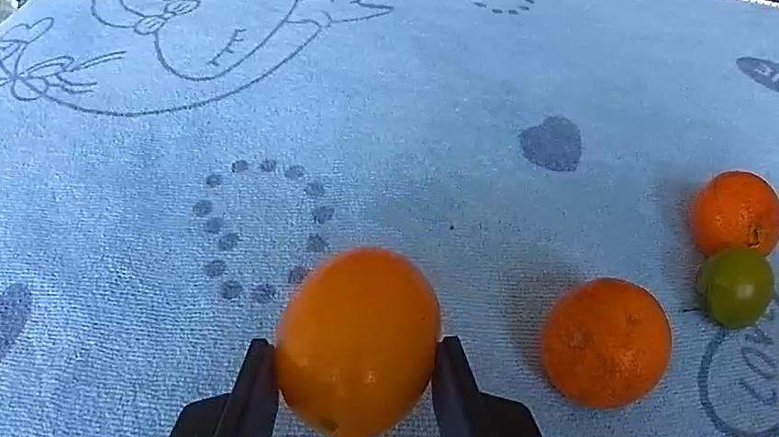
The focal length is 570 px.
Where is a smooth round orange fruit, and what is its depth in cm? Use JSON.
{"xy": [358, 334], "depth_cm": 11.0}
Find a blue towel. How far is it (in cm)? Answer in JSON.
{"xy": [113, 202], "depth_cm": 20.5}
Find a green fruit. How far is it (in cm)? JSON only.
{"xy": [735, 281], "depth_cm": 16.1}
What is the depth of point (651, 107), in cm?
26.4
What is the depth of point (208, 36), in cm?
28.9
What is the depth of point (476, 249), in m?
0.196
